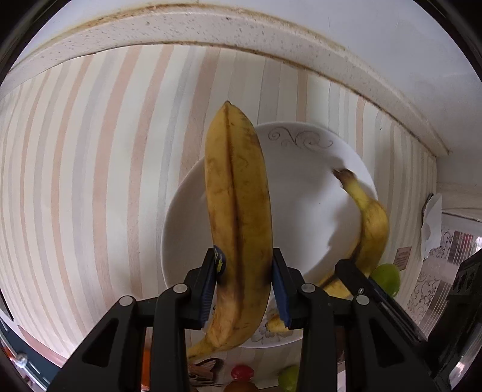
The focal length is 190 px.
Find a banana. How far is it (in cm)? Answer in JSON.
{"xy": [238, 229], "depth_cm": 8.6}
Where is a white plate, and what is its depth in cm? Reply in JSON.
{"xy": [187, 229], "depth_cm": 12.4}
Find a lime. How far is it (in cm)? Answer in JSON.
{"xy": [387, 279], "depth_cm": 17.2}
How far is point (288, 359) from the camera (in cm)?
20.0
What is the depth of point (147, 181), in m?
0.14
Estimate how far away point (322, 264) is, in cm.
17.1
